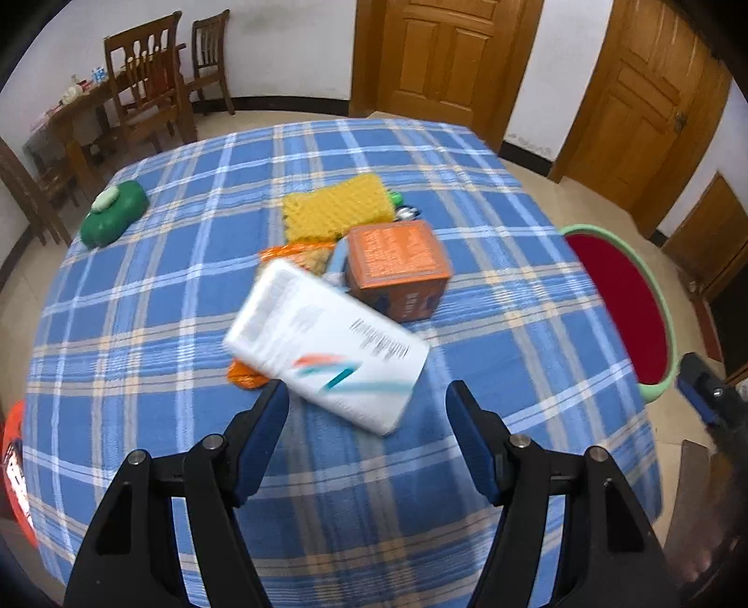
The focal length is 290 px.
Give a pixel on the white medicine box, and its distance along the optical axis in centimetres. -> x=327, y=346, 13.0 cm
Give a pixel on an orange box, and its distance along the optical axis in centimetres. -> x=397, y=267, 14.5 cm
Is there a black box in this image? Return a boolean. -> False
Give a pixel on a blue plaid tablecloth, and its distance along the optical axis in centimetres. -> x=140, y=290, 17.7 cm
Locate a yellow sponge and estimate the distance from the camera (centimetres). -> x=334, y=211, 20.1 cm
